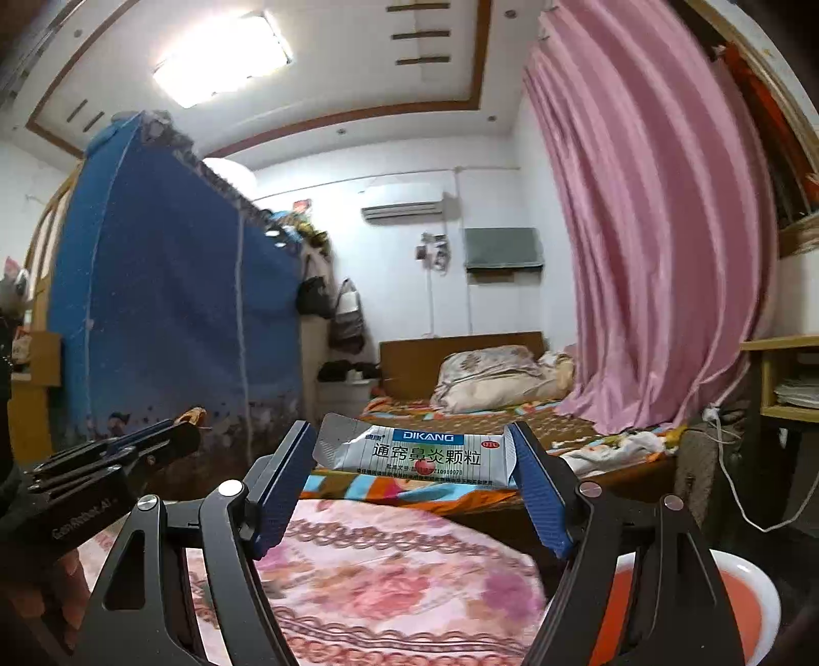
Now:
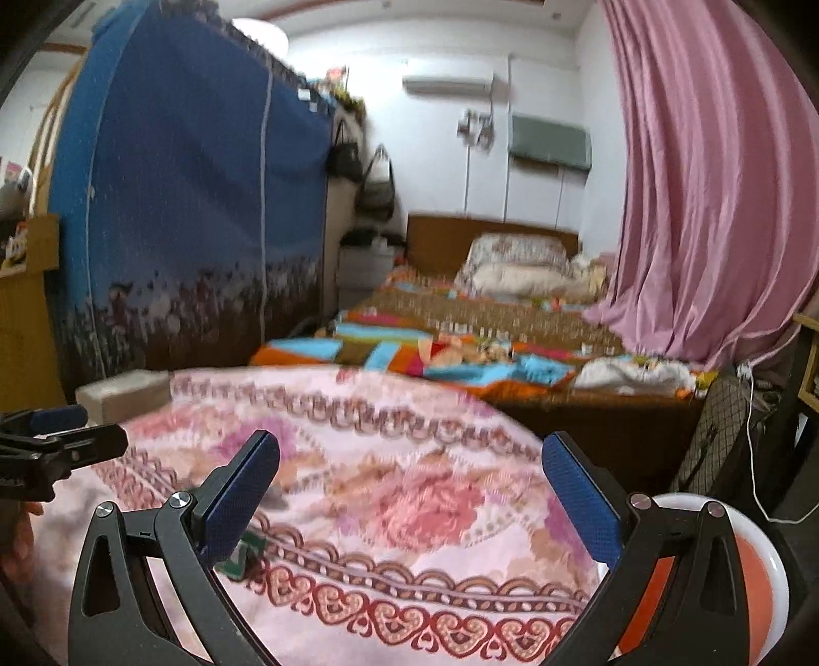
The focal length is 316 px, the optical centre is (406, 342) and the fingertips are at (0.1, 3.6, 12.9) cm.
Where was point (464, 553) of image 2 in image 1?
[414, 618]
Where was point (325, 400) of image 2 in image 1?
[309, 525]
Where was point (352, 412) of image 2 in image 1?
[330, 532]
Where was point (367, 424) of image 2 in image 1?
[342, 540]
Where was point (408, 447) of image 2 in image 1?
[374, 553]
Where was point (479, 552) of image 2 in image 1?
[425, 617]
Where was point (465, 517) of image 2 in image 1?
[416, 596]
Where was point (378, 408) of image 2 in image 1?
[351, 528]
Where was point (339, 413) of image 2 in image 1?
[320, 533]
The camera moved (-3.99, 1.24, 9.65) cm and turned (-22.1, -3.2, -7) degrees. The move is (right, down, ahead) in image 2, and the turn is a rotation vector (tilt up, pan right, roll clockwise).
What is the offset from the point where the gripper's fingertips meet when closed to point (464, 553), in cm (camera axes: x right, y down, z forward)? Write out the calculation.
In image 1: (414, 618)
Lens distortion: too large to triangulate
Estimated depth ≈ 15.9 cm
Right of the camera ≈ 3.6 cm
Down from the camera ≈ 12.9 cm
Offset = (right, down, depth) − fingertips = (3.6, 12.9, 15.9) − (0.1, 3.6, 12.9) = (3.5, 9.3, 3.0) cm
Between the fingers? no
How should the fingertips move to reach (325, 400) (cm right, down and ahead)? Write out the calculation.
In image 1: (309, 525)
Lens distortion: too large to triangulate
Estimated depth ≈ 31.0 cm
Right of the camera ≈ -8.2 cm
Down from the camera ≈ 5.9 cm
Offset = (right, down, depth) − fingertips = (-8.2, 5.9, 31.0) − (0.1, 3.6, 12.9) = (-8.3, 2.3, 18.1) cm
Between the fingers? no
